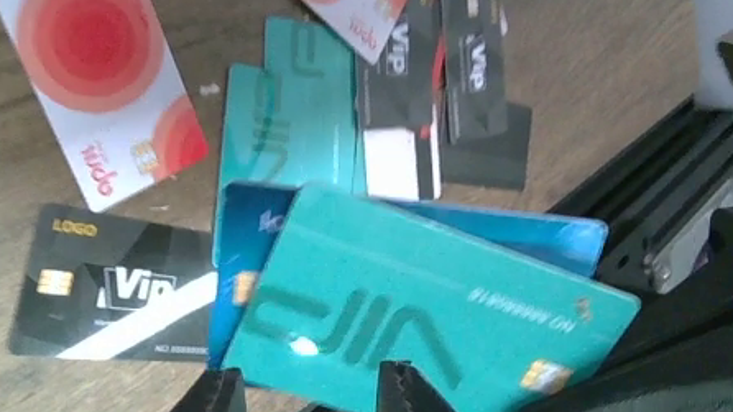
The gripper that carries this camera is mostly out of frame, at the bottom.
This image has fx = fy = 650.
I need to center on the teal card located at (434,320). Shift left or right?
1. right
2. left
1
If the end effector travels 3cm straight along where it's pointed, does it stop short of the teal card located at (434,320)?
1. Yes
2. No
1
